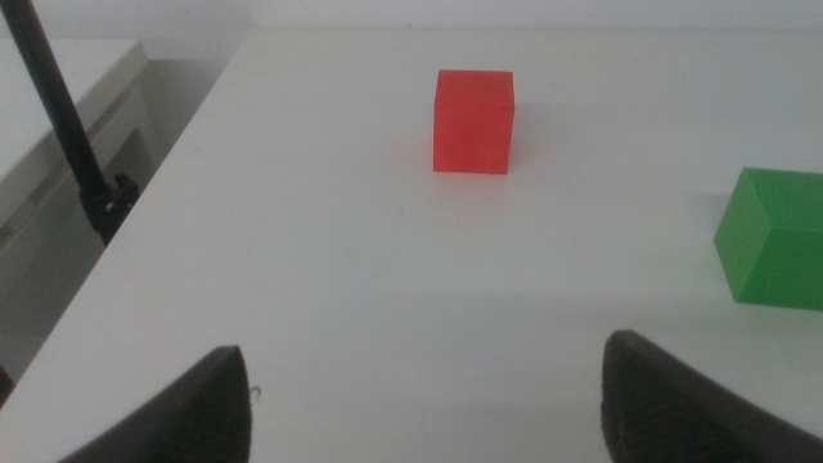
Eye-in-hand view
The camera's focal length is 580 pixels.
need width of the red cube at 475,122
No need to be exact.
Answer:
50 millimetres
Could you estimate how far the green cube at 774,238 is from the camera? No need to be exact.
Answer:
275 millimetres
